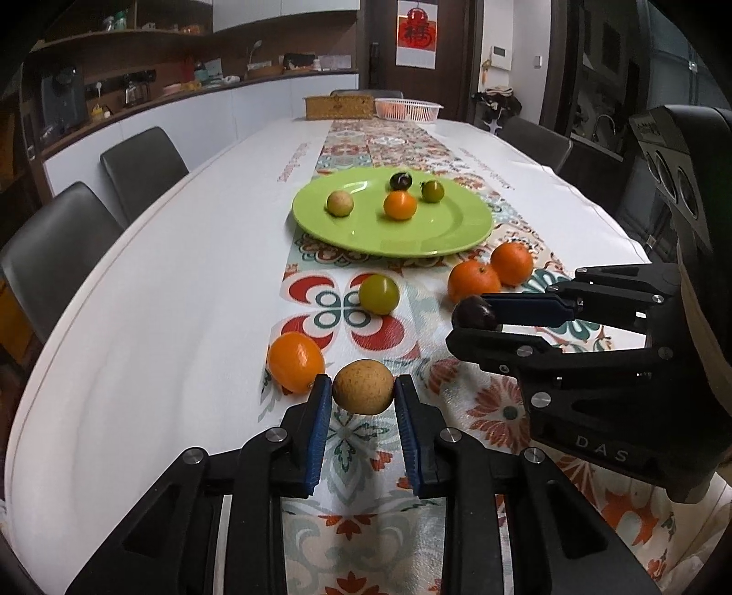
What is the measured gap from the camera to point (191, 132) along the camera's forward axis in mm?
1040

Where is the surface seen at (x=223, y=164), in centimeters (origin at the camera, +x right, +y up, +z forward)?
(-30.8, 32.5, 50.6)

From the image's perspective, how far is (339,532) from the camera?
0.105m

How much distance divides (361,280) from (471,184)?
308mm

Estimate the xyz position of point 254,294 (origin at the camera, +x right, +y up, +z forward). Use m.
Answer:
(-0.089, 0.014, 0.217)

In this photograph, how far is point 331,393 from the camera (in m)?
0.116

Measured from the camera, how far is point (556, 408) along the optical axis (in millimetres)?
71

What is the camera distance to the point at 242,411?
0.149 metres

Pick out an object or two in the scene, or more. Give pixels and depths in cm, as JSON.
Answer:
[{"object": "green plate", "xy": [458, 234], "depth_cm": 25.8}, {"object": "bench", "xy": [151, 321], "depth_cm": 19.6}, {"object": "orange fruit", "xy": [296, 362], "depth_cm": 14.4}, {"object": "tan round fruit", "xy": [363, 387], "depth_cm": 11.3}]

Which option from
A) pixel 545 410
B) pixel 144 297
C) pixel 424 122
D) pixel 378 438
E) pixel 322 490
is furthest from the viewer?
pixel 424 122

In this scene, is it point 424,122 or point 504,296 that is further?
point 424,122

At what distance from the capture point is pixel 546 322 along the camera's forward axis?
128 mm

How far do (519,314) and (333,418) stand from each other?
0.119 m

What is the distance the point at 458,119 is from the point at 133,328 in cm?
268.4

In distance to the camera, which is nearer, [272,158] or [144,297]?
[144,297]

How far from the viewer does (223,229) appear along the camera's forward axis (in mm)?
296

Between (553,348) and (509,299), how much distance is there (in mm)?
47

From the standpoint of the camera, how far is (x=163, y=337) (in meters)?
0.185
